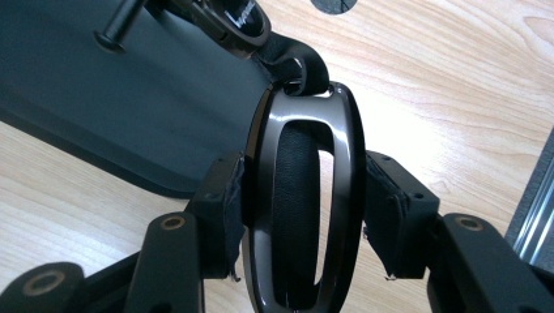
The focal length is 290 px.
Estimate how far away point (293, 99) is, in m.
0.09
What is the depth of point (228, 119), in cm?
26.2
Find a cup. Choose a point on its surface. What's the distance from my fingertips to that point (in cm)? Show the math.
Where the fingertips would meet: pixel (299, 172), depth ≈ 11.2 cm
Cup: pixel (307, 202), depth ≈ 9.3 cm
Forward = object depth - fingertip depth = 9.3 - 11.2 = -1.9 cm
Right of the fingertips ≈ 0.1 cm
Down from the fingertips ≈ 0.9 cm
Straight-line distance = sqrt(forward^2 + right^2 + down^2) = sqrt((-1.9)^2 + 0.1^2 + 0.9^2) = 2.1 cm
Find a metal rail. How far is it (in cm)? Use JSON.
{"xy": [536, 222], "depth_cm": 67.8}
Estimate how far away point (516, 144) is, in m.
0.27
